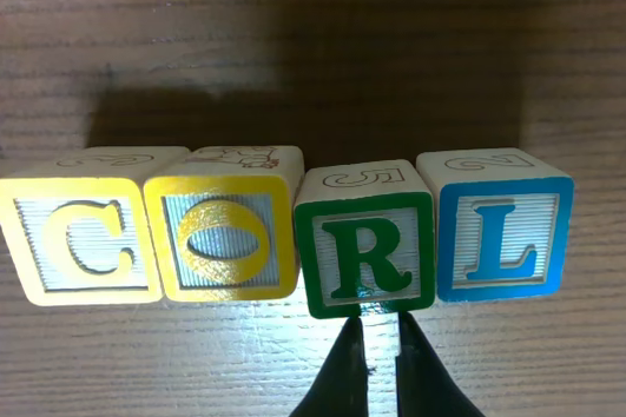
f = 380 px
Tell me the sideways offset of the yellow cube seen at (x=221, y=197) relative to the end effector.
3.0 centimetres to the left.
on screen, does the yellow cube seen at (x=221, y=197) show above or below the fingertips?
The yellow cube seen at (x=221, y=197) appears above the fingertips in the camera image.
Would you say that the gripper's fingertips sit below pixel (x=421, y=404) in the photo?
No.
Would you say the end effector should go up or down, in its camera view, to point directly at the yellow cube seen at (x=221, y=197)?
Move up in the image.
